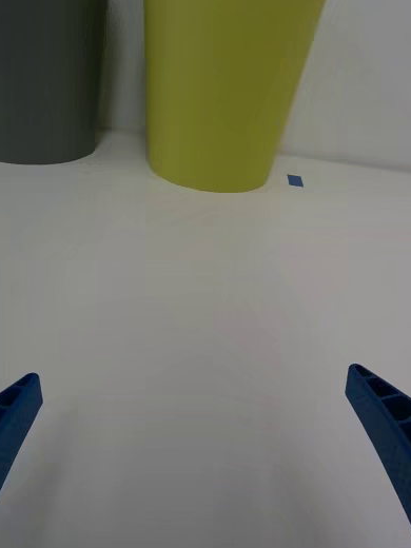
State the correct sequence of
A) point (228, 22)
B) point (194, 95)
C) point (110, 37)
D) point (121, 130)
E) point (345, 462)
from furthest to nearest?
point (121, 130) > point (110, 37) > point (194, 95) > point (228, 22) > point (345, 462)

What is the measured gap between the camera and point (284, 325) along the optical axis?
11.83 inches

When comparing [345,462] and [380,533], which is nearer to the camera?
[380,533]

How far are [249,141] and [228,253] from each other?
0.15m

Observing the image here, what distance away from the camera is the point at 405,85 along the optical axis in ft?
1.87

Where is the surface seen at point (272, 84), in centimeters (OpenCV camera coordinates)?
(6.8, -19.4, 41.7)

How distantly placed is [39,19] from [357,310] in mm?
397

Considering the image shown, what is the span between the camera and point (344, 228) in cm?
44.7

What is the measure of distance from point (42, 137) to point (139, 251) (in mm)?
216

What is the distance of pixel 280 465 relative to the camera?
8.30 inches

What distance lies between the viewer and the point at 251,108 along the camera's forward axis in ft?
1.39

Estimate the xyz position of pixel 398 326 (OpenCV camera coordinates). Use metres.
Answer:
(0.147, 0.040, 0.318)

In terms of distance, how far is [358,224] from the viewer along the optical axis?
1.499 feet

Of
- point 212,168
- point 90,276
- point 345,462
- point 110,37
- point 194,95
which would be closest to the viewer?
point 345,462

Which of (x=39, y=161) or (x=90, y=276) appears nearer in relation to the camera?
(x=90, y=276)

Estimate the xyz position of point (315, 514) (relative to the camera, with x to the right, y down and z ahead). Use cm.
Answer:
(5.1, 11.1, 19.3)

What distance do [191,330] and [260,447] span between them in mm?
92

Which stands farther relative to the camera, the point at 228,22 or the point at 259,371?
the point at 228,22

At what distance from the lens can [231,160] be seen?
45.8 centimetres

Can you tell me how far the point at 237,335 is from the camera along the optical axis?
0.936 ft

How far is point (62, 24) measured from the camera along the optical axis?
0.40 metres

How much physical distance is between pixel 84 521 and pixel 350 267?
0.974ft

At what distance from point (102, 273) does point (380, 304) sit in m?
0.22
